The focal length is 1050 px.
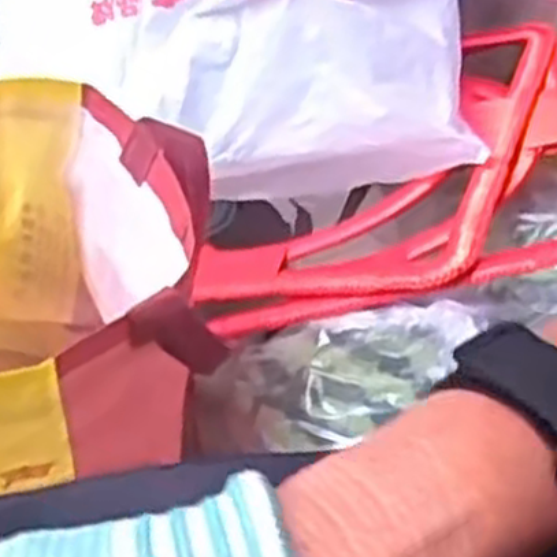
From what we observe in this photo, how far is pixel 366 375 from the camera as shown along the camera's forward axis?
0.62 m

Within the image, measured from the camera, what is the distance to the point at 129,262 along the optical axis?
0.62 meters

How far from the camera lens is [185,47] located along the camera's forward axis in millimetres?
702

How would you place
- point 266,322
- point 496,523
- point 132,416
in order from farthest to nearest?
point 266,322 > point 132,416 > point 496,523

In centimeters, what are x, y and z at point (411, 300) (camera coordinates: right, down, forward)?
(8.0, 1.3, 64.8)

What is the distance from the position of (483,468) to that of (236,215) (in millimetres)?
537

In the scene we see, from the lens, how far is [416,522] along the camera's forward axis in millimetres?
230

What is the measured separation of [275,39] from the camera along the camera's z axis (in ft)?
2.18

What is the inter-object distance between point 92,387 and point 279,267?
7.70 inches

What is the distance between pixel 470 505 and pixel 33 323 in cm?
56.6

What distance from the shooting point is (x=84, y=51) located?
2.440 ft

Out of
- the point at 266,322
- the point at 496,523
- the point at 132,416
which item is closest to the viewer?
the point at 496,523

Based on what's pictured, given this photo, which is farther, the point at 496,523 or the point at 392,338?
the point at 392,338

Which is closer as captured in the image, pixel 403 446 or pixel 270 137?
pixel 403 446

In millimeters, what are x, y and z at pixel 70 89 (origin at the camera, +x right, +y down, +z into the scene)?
(-123, -111, 611)

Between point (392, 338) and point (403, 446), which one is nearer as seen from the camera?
point (403, 446)

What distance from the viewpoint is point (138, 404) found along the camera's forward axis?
21.73 inches

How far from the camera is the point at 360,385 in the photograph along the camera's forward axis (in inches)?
24.39

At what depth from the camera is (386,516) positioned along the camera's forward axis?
231 mm

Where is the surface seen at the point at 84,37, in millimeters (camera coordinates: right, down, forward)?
(-139, -172, 740)

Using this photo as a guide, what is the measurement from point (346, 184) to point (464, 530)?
1.652 feet

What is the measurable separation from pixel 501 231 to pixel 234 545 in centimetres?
54.1
